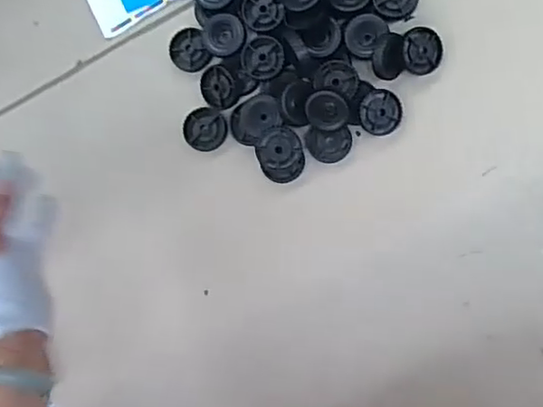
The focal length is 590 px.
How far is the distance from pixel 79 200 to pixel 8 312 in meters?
0.15

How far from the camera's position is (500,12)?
0.55 m

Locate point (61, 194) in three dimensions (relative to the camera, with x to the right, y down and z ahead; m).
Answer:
(-0.193, -0.008, 0.583)

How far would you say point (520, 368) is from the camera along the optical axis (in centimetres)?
54.2

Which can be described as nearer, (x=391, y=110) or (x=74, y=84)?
(x=391, y=110)

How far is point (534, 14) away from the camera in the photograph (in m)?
0.54

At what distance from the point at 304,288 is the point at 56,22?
0.61 m

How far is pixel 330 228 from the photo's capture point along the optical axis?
2.044 feet

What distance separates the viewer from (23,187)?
1.791ft

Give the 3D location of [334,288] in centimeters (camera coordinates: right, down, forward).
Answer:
(6.7, 8.9, 62.1)

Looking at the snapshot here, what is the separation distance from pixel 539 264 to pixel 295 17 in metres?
0.34

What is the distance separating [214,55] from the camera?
0.61 metres

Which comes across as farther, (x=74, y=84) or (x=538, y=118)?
(x=74, y=84)

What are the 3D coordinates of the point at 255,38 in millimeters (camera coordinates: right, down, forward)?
(-15, -167, 604)

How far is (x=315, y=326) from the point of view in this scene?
23.88 inches

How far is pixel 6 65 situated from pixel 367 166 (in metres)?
0.56

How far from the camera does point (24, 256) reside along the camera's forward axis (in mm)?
504

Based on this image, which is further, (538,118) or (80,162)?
(80,162)

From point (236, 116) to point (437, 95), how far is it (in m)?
0.20

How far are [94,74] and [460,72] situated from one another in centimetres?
37.9

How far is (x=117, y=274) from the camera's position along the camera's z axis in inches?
24.78
